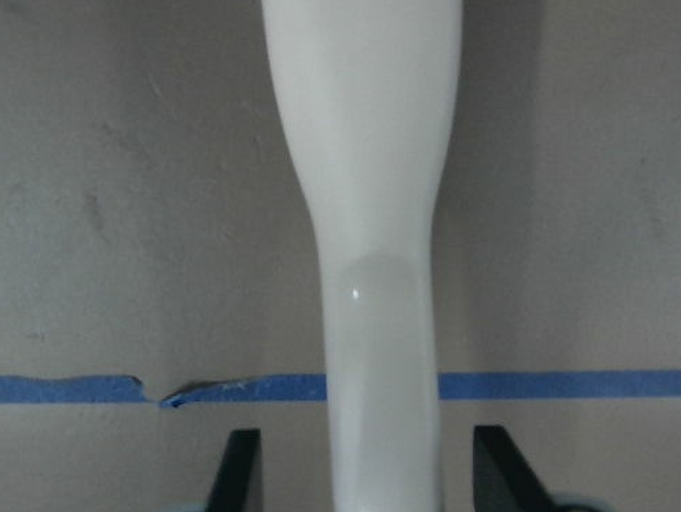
What's the distance from my viewpoint to the spot at (597, 28)? Answer: About 16.9 cm
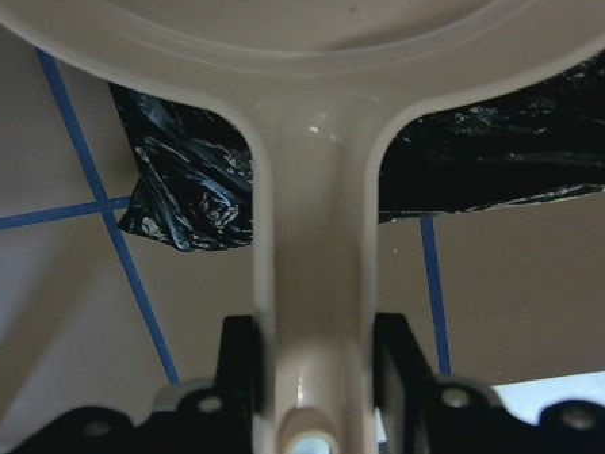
What's the distance from my viewpoint to the spot at (156, 254)? Answer: About 49.9 cm
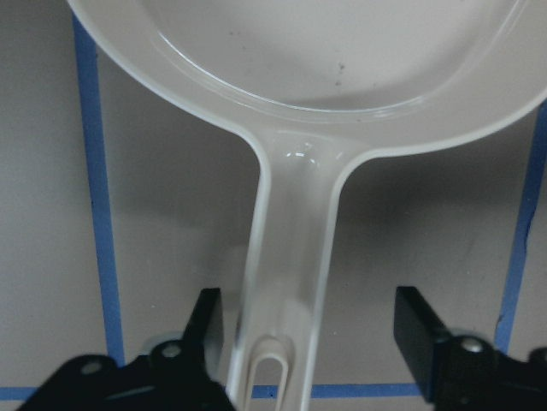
What's the distance from my viewpoint to the spot at (329, 356)? Answer: About 24.9 cm
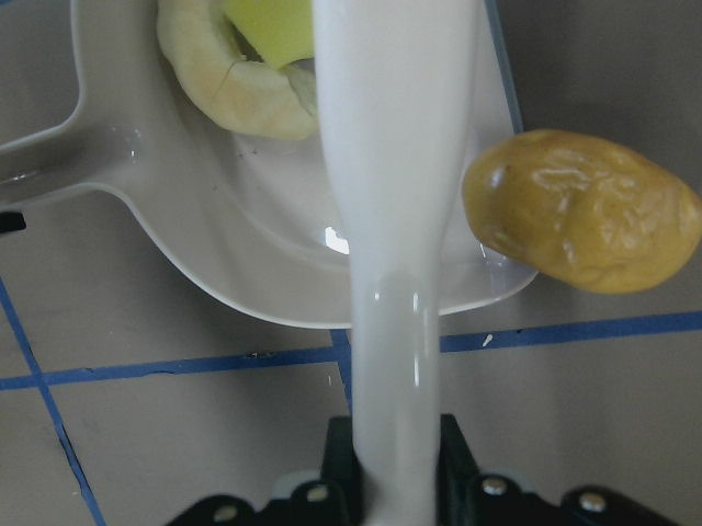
What's the distance from my viewpoint to the spot at (218, 50)? Answer: About 22.8 cm
